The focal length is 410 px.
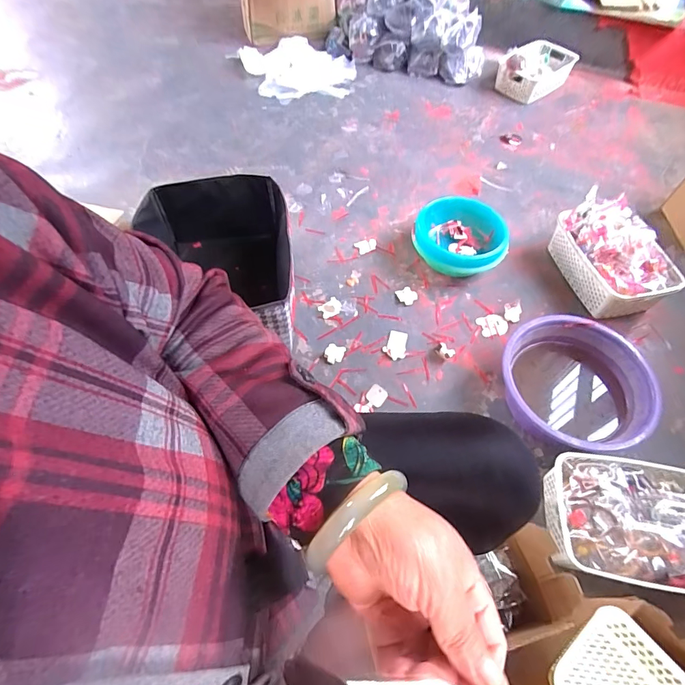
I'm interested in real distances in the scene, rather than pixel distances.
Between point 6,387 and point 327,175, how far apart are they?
125.0 centimetres

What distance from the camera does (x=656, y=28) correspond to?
156.2cm

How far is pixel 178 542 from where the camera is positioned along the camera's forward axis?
197 millimetres

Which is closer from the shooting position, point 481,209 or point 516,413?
point 516,413

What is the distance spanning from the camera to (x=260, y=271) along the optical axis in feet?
3.843

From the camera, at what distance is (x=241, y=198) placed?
3.353 feet

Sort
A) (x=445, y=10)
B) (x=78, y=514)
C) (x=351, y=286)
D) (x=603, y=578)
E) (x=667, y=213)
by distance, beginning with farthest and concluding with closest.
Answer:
(x=445, y=10)
(x=667, y=213)
(x=351, y=286)
(x=603, y=578)
(x=78, y=514)

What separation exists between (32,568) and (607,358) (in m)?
0.977

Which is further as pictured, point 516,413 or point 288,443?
point 516,413

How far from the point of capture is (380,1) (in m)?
1.462

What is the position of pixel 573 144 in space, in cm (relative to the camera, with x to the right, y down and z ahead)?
(78.7, -67.4, 139.7)

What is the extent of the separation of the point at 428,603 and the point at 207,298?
23.6 centimetres

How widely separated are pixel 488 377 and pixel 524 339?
0.112 metres

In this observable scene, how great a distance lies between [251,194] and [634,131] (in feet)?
4.583

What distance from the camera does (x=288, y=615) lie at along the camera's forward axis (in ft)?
0.978

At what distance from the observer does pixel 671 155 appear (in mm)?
1378

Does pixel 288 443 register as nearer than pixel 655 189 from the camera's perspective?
Yes

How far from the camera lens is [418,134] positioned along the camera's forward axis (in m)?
1.410

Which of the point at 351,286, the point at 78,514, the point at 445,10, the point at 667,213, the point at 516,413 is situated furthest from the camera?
the point at 445,10

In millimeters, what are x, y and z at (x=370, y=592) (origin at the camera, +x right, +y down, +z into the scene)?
(16, 146, 235)

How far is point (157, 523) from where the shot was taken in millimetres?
189

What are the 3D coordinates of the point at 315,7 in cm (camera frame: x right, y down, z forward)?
(-10.4, -129.8, 161.5)

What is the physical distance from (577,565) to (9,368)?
2.574 feet
